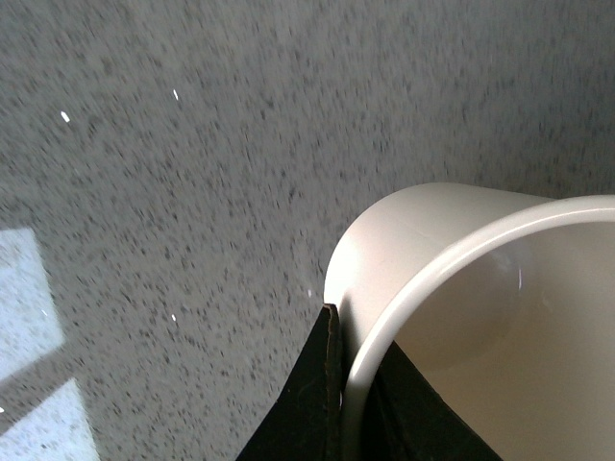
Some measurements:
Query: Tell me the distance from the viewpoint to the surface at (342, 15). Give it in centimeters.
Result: Approx. 21.0 cm
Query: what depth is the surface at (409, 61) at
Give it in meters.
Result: Approx. 0.213 m
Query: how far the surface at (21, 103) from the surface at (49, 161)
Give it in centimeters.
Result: Approx. 3.3 cm
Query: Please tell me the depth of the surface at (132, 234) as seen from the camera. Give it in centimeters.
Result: Approx. 20.2 cm
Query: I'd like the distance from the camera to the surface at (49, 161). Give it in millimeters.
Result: Approx. 197 mm
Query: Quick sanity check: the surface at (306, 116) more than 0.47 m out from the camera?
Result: Nope
